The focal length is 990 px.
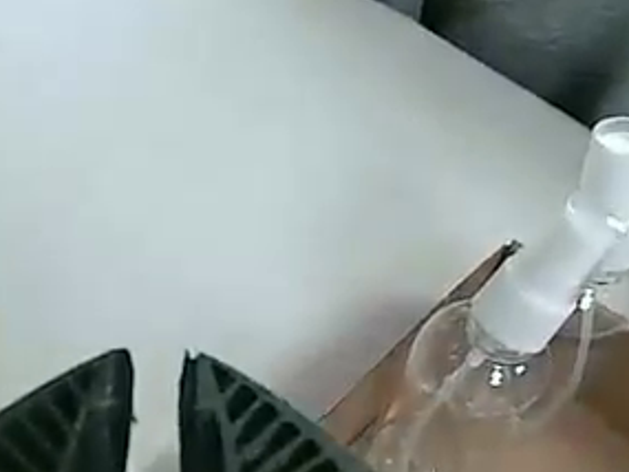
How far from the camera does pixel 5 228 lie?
0.42 m

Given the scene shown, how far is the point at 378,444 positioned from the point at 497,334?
0.11 meters

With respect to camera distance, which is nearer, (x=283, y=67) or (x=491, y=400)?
(x=491, y=400)

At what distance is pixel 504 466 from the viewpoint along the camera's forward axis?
1.241 feet

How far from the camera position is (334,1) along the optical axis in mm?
524

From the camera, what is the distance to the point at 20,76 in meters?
0.47

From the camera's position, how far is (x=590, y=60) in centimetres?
48.3

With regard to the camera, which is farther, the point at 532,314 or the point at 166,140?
the point at 166,140

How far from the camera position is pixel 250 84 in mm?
483

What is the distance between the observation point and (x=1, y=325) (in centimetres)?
39.0

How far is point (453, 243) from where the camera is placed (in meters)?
0.44

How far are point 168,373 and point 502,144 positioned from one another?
0.20 meters

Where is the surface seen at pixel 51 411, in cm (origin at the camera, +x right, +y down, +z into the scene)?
(-3.1, 2.1, 11.4)

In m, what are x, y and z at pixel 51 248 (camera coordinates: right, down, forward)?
(-0.112, 0.005, 0.415)

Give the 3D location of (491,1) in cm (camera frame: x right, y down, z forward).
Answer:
(8.7, -11.7, 51.1)

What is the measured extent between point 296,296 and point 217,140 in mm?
92

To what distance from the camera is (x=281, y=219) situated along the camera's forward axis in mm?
438

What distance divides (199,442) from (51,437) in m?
0.02

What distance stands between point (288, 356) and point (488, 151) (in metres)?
0.15
